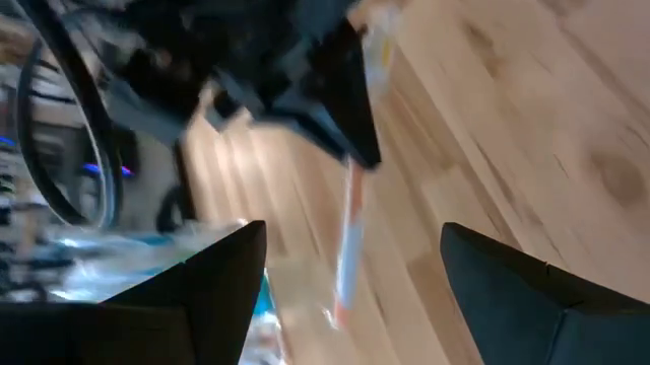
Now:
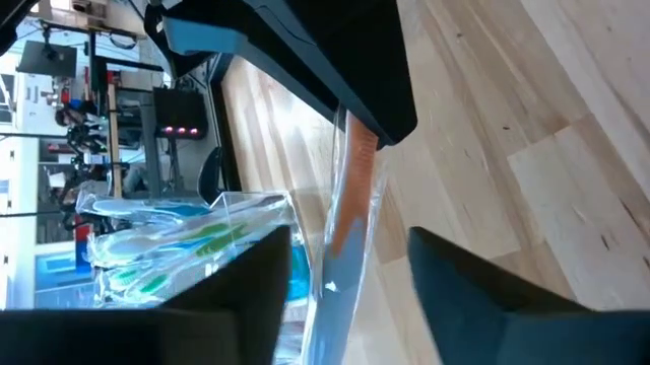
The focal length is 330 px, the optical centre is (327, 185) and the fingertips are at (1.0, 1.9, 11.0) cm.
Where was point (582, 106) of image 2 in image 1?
[461, 152]
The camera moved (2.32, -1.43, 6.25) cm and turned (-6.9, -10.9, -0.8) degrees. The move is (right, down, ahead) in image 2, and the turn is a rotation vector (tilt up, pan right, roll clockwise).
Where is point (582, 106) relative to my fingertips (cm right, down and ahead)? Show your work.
Match in image 1: (461, 152)
Lens distortion: small, but the shift is too small to rely on once the turn is undone
Depth by eye ~ 15.4 cm
Right of the camera ~ 12.1 cm
Down from the camera ~ -3.7 cm
Offset = (right, down, depth) - fingertips = (12.1, -3.7, 15.4) - (1.0, 1.9, 11.0) = (11.1, -5.6, 4.4) cm
Between the fingers? no
